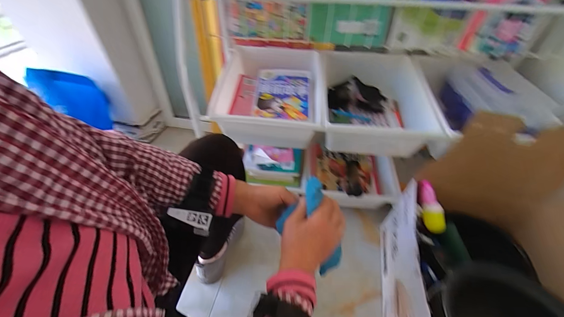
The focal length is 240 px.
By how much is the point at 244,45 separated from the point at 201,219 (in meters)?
0.621

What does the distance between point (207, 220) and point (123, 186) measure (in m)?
0.144

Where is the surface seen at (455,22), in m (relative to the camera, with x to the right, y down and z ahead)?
(0.373, -0.291, 0.512)

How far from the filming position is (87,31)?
766 millimetres

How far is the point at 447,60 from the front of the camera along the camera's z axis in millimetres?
683

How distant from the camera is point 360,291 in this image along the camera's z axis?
2.220 feet

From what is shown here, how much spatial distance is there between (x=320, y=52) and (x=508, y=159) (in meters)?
0.561

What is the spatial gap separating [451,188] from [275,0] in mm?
673

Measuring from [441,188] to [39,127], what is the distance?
0.823 meters

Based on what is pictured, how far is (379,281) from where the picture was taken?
0.682 m

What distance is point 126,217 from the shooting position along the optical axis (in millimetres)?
240

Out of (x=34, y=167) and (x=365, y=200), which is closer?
(x=34, y=167)

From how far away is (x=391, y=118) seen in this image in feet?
2.399

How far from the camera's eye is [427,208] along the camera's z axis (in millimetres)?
607

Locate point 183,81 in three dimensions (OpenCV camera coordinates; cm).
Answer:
(-21.9, -17.2, 53.0)

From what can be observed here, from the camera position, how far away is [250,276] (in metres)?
0.705

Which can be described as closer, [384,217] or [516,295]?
[516,295]

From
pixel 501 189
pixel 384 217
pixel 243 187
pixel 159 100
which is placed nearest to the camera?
pixel 243 187

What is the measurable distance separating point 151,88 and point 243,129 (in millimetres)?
653

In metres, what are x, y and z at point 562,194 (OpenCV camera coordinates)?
(0.640, 0.082, 0.545)

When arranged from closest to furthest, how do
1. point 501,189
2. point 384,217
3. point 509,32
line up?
point 509,32 < point 501,189 < point 384,217

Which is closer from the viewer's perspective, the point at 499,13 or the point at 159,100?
the point at 499,13

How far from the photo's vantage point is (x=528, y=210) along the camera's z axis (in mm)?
594
